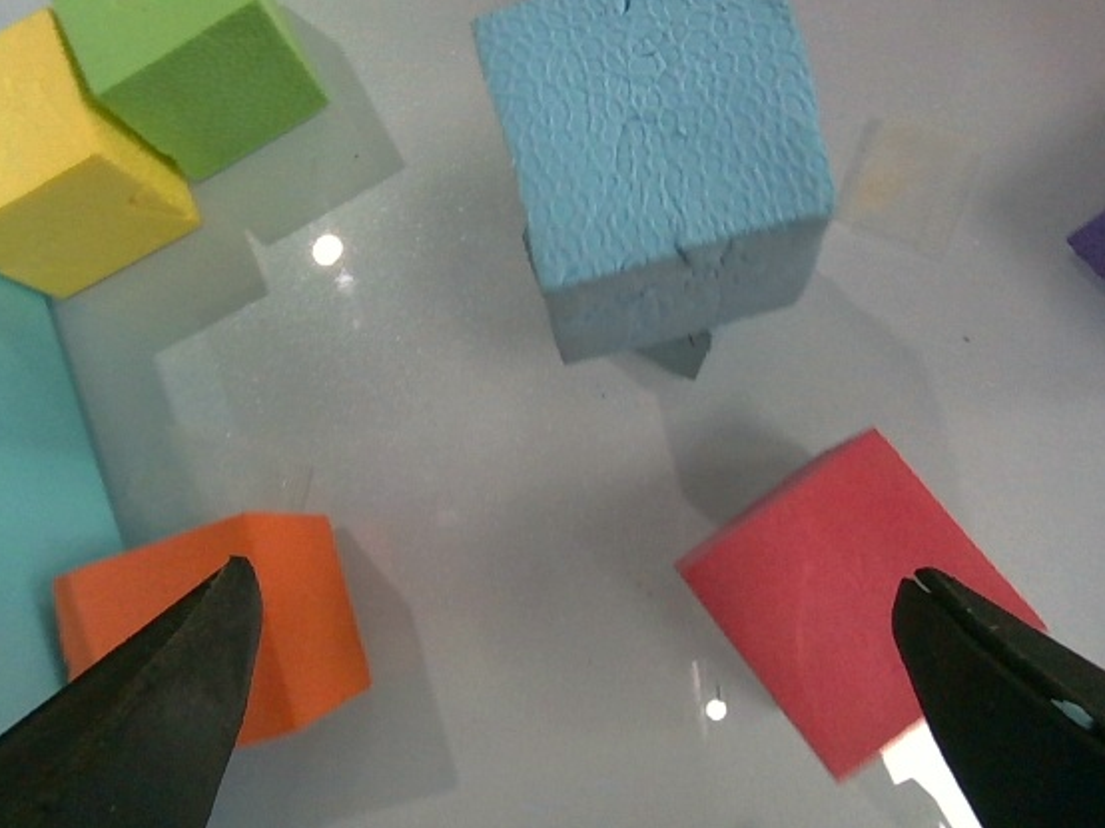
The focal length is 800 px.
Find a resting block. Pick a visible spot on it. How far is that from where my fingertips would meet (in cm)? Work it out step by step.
Where the fingertips would meet: at (568, 592), depth ~ 10.2 cm
Resting block: at (800, 577), depth ~ 18.4 cm
Forward = object depth - fingertip depth = 18.4 - 10.2 = 8.2 cm
Right of the fingertips ~ 6.1 cm
Down from the fingertips ~ 1.4 cm
Total distance = sqrt(forward**2 + right**2 + down**2) = sqrt(8.2**2 + 6.1**2 + 1.4**2) = 10.3 cm
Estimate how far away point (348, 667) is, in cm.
24.0
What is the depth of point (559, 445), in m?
0.26
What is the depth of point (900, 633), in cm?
10.2
